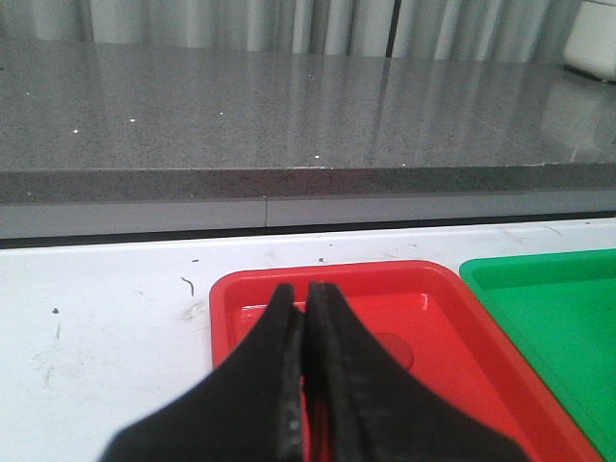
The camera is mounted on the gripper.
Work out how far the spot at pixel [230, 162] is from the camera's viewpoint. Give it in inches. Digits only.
22.4

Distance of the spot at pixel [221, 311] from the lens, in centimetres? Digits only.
43.8

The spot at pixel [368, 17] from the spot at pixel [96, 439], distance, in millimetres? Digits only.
1101

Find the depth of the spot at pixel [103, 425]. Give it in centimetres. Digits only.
35.9

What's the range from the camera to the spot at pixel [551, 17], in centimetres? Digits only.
128.1

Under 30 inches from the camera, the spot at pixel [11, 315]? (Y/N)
Y

